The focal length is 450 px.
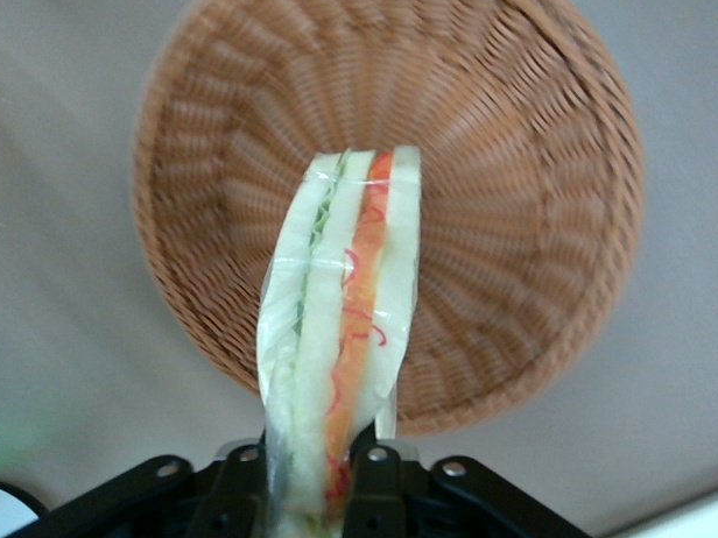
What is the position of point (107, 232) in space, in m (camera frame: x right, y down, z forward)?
(-0.203, -0.030, 0.364)

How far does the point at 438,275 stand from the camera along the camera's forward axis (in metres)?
0.302

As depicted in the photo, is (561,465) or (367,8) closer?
(367,8)

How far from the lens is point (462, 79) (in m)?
0.263

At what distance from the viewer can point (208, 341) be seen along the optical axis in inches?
11.97

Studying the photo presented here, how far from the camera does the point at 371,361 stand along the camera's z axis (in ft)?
0.458

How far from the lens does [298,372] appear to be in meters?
0.136

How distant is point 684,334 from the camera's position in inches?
11.46

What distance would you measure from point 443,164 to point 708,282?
0.180m

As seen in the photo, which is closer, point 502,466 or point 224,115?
point 224,115

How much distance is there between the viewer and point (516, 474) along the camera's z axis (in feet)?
1.156

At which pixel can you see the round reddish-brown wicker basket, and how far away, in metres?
(533, 211), 0.277 metres

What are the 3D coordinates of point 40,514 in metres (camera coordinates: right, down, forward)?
(-0.351, 0.271, 0.495)

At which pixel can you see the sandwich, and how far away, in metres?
(340, 326), 0.143 metres

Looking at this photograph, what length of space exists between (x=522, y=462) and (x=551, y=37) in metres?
0.295

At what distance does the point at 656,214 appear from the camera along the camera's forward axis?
0.894 ft

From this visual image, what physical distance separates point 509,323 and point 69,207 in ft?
1.150

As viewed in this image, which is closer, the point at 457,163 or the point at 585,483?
the point at 457,163

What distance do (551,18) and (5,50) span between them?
37.2 cm
